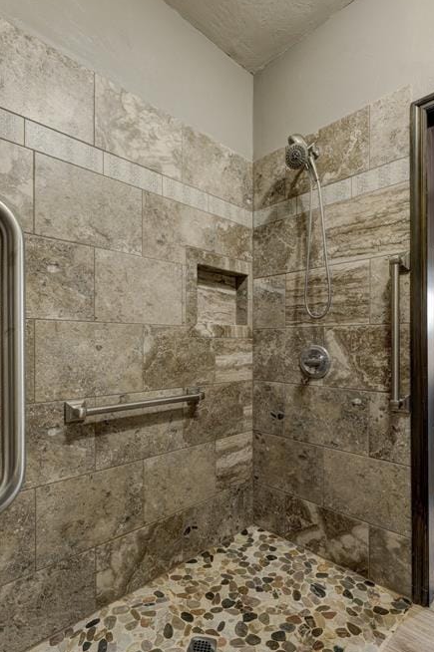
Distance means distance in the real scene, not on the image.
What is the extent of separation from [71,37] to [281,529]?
92.1 inches

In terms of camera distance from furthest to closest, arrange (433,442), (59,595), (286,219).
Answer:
(286,219)
(433,442)
(59,595)

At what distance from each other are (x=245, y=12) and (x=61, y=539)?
2337mm

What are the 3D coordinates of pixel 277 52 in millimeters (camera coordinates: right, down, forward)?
(313, -1417, 1939)

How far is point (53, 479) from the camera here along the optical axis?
1.21 m

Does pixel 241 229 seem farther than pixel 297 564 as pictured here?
Yes

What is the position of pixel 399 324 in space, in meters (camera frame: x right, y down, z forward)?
(0.73, 0.00, 1.47)

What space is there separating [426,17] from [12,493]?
203 cm

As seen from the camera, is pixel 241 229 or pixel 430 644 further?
pixel 241 229

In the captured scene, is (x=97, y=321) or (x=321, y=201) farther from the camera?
(x=321, y=201)

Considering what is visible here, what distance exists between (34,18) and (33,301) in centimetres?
95

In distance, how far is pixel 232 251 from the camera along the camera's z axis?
6.30ft

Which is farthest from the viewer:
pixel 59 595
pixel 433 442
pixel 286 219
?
pixel 286 219

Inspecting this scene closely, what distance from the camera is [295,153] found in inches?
65.7

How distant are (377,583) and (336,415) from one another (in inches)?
27.7

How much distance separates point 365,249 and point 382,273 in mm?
134

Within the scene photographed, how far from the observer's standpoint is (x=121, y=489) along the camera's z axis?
140cm

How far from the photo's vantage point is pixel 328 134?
1.74 metres

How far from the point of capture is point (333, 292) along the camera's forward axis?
1704 mm

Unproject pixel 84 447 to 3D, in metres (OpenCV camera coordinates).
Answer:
(-0.49, 0.45, 1.30)

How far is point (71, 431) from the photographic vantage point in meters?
1.27

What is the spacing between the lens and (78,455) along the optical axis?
50.5 inches

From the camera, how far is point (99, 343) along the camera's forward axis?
1.36 metres
